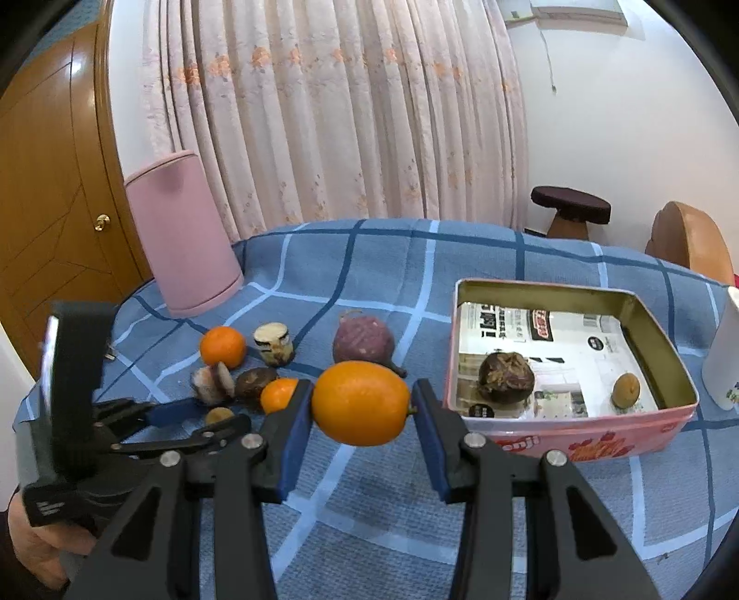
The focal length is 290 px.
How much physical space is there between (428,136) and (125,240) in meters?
1.447

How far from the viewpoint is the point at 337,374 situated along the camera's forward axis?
10.6 centimetres

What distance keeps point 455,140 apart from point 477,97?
1.618 ft

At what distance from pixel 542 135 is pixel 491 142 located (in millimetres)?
643

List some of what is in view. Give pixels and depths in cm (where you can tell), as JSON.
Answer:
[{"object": "dark round-topped wooden stool", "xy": [570, 206], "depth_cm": 134.6}, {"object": "blue checked cloth", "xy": [462, 507]}, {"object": "panelled brown wooden door", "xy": [51, 207]}]

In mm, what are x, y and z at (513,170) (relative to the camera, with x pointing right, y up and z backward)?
(1185, 1136, -1755)

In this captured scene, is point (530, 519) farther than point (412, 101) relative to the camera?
No

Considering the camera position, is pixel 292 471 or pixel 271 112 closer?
pixel 292 471

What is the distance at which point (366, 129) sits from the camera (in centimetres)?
105.8

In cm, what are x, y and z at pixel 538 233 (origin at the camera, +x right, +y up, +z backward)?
(155.9, 73.1, -206.6)

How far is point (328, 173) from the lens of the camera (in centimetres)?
109.3

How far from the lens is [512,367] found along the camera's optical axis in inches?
6.82

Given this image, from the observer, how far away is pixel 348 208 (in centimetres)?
119.4

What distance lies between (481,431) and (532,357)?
0.120 meters

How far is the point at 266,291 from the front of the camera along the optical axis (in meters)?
0.381

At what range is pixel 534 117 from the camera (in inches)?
61.39

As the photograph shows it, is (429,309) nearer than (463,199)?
Yes

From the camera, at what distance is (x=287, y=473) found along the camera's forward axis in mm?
67
